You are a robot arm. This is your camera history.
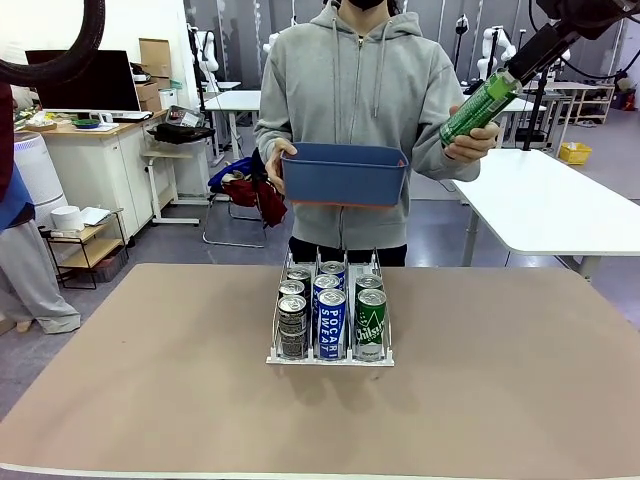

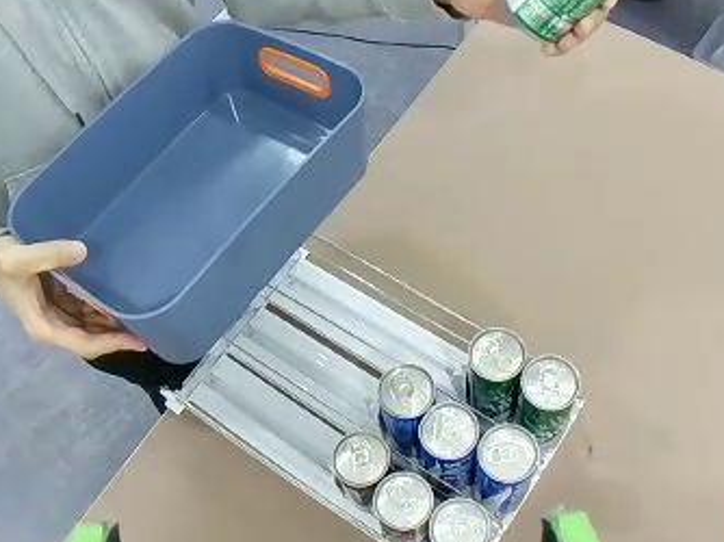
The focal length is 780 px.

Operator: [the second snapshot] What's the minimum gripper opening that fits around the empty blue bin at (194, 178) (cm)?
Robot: 29.1 centimetres
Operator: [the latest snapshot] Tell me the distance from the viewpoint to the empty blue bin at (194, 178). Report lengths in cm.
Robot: 71.7 centimetres
